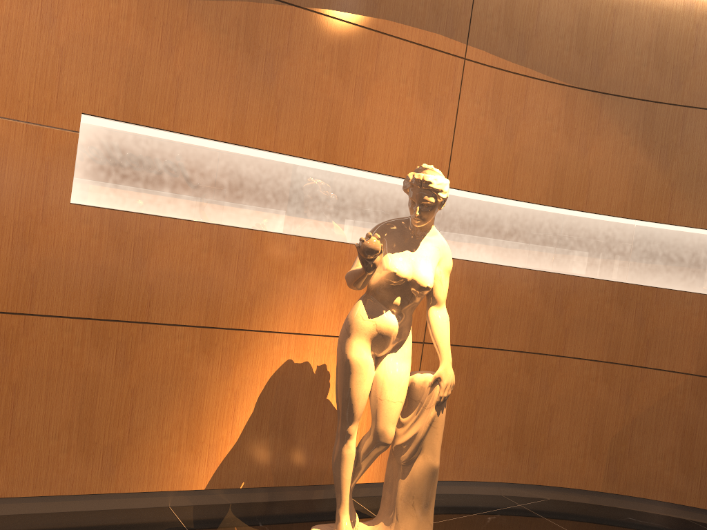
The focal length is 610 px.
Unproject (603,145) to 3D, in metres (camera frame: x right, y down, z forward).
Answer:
(1.56, -0.74, 3.82)

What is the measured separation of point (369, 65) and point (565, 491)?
2922mm

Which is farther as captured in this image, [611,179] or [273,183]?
[611,179]

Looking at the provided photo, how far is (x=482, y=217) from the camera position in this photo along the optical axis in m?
3.67

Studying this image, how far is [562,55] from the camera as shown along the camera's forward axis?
3746 millimetres

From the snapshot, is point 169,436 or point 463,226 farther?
point 463,226

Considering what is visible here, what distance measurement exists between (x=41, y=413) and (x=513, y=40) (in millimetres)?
3223

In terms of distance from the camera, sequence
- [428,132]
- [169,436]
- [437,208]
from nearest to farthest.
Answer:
[437,208], [169,436], [428,132]

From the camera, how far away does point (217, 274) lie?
3.04m

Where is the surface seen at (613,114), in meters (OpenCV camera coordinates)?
(1.62, -0.94, 3.82)

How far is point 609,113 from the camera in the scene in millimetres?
3818

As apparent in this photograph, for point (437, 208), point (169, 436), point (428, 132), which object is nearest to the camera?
point (437, 208)

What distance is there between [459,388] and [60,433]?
2176 mm

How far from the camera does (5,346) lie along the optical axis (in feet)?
8.80

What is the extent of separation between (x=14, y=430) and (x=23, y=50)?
5.45 ft

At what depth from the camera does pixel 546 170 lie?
377cm

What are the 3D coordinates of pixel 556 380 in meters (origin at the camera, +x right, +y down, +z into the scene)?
(1.28, 0.73, 3.86)

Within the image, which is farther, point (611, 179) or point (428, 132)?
point (611, 179)

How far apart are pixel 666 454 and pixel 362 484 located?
1965 mm

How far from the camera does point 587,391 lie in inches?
153

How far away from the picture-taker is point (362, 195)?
3.34 metres

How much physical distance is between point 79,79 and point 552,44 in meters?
2.68

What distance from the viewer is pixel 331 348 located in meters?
3.34
